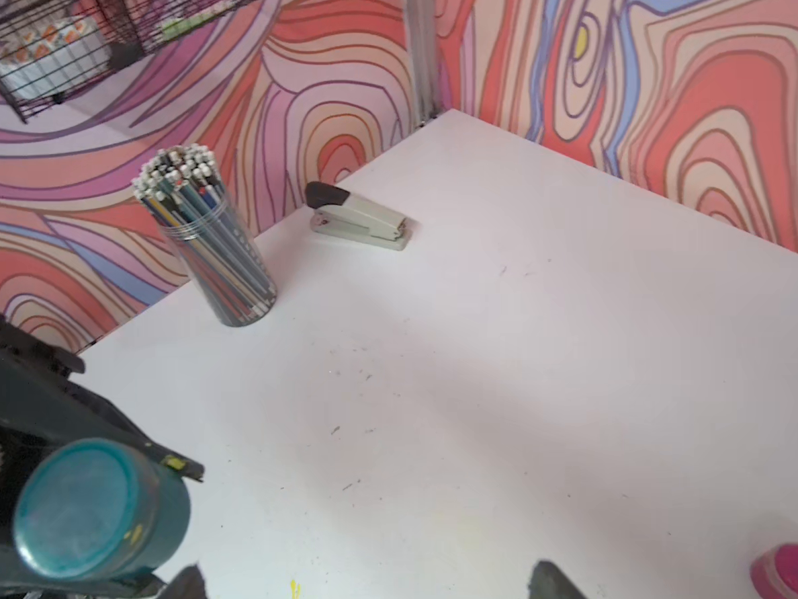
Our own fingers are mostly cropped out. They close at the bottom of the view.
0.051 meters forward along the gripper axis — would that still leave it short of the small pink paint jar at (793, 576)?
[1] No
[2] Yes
2
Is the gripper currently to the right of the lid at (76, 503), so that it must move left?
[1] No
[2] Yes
2
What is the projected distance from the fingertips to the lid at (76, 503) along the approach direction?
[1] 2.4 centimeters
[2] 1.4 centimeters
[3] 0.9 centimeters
1
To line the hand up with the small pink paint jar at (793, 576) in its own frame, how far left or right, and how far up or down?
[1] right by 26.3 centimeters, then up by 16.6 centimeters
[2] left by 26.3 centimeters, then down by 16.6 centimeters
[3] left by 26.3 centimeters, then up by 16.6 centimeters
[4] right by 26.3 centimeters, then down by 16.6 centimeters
4
